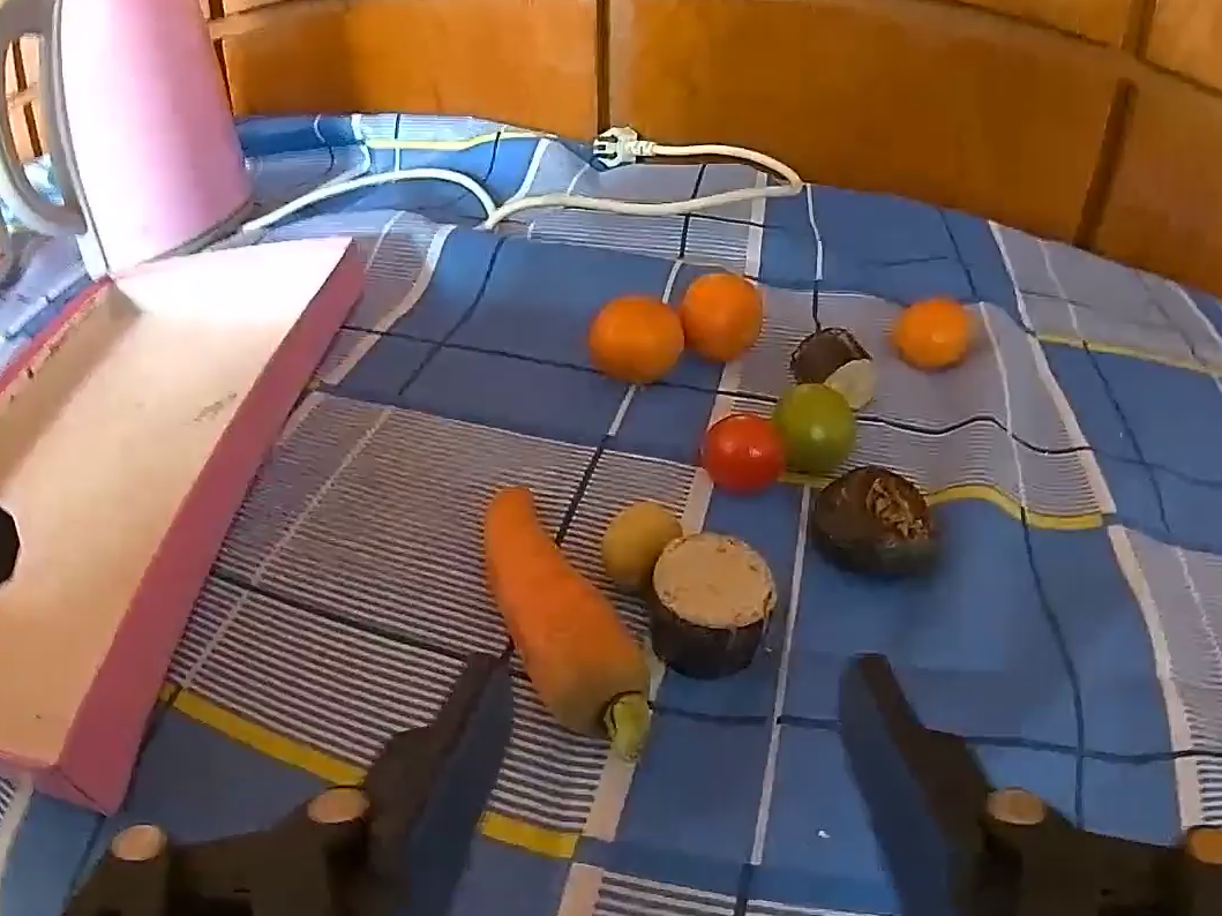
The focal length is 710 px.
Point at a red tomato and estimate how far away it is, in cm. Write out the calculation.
Position in the image: (744, 453)
Edges: (724, 418), (761, 491)
Apparent span = sqrt((761 - 724)^2 + (491 - 418)^2) = 82 px
Actual span ≈ 2.9 cm
Distance = focal length * actual span / apparent span = 710 * 2.9 / 82 = 25.1 cm
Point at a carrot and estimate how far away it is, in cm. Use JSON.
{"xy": [563, 613], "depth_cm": 18.2}
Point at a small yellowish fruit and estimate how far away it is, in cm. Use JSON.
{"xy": [641, 543], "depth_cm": 21.2}
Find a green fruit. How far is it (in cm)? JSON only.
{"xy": [814, 428], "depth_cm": 25.4}
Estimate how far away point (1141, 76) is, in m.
0.382
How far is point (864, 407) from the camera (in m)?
0.303
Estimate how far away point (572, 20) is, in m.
0.445
